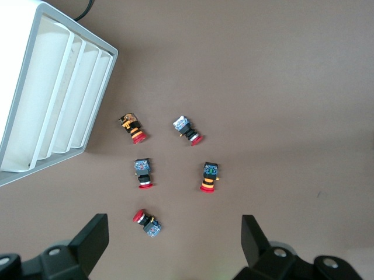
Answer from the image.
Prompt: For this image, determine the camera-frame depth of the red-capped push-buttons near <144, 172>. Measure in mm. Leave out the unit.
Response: 598

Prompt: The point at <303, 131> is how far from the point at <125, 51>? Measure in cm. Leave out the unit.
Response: 49.9

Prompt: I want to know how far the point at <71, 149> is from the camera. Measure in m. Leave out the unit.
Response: 0.555

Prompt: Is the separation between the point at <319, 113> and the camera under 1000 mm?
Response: Yep

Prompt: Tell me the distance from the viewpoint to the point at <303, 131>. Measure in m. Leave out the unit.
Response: 0.583

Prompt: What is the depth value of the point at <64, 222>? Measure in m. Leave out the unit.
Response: 0.655

